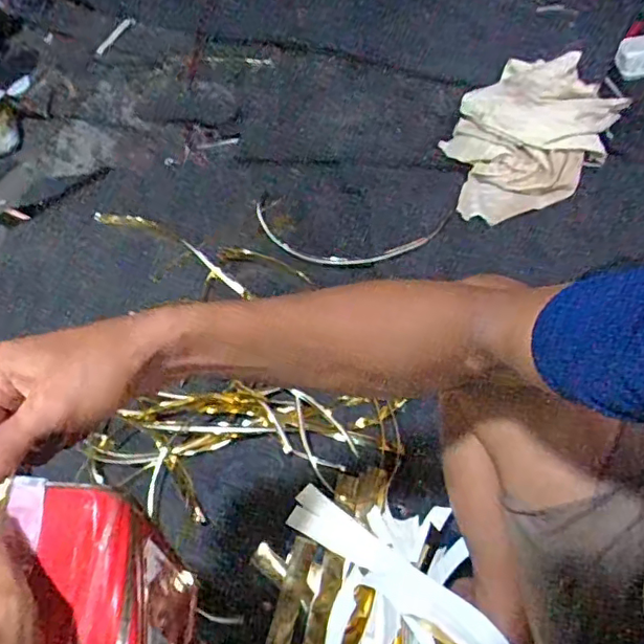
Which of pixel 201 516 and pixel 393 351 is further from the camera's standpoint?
pixel 201 516

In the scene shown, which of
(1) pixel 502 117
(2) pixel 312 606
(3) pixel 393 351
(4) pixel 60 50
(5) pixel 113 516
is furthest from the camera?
(4) pixel 60 50

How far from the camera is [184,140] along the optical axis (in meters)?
1.209

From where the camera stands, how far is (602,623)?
0.464 metres

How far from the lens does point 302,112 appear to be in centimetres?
113.1

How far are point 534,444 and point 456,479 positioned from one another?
117mm

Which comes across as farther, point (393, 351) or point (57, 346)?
point (393, 351)

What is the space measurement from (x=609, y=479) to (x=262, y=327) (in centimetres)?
30.5

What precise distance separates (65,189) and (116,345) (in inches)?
37.16

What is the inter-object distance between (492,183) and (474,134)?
0.302ft

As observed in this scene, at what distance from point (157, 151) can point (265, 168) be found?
9.65 inches

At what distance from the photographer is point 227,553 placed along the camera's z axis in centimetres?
74.5

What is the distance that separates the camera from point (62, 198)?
3.731 feet

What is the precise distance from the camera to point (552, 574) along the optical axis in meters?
0.494

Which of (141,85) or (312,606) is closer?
(312,606)

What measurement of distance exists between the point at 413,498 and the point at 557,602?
11.38 inches

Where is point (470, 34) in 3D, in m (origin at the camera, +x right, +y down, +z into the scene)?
(0.268, -0.519, 1.105)

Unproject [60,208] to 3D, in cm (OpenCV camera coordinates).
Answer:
(-49.8, -21.4, 112.6)

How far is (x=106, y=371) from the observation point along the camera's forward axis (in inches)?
12.42

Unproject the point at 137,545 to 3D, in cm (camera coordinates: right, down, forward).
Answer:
(-23.2, 28.1, 72.9)

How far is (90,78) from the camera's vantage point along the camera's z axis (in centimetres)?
138.5

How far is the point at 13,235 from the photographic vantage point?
1088 mm

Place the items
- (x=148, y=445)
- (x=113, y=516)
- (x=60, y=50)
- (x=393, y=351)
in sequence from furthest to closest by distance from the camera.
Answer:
1. (x=60, y=50)
2. (x=148, y=445)
3. (x=393, y=351)
4. (x=113, y=516)
